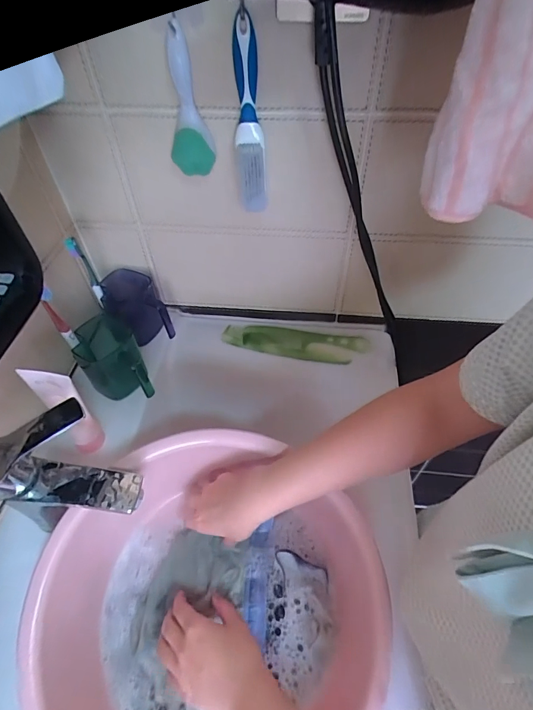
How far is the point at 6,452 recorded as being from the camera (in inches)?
14.03

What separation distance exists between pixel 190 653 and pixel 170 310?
0.494m

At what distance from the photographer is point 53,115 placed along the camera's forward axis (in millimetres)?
455

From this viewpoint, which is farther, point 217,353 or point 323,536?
point 217,353

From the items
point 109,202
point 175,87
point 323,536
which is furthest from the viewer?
point 109,202

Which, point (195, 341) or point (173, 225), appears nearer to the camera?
point (173, 225)

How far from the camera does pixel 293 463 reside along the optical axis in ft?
1.310

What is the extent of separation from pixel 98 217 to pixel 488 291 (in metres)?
0.590

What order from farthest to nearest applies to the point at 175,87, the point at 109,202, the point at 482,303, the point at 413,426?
the point at 482,303 > the point at 109,202 > the point at 175,87 > the point at 413,426

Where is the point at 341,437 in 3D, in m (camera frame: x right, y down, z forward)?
(0.075, 0.082, 0.387)

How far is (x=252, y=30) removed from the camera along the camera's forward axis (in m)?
0.388

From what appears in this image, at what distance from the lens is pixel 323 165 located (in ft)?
1.642

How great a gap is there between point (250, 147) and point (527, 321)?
1.126 feet

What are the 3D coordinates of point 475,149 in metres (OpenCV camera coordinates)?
(0.133, -0.131, 0.247)

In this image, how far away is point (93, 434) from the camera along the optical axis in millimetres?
496

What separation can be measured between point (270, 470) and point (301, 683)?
0.761 ft

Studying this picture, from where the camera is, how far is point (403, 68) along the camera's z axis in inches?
14.88

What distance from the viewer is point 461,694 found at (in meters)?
0.255

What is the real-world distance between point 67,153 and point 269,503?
0.492 m

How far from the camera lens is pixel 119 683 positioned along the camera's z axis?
422 mm

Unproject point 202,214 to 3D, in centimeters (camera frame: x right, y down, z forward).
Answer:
(-8.7, -19.2, 52.9)

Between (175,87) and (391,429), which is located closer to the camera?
(391,429)

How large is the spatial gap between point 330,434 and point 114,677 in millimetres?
360
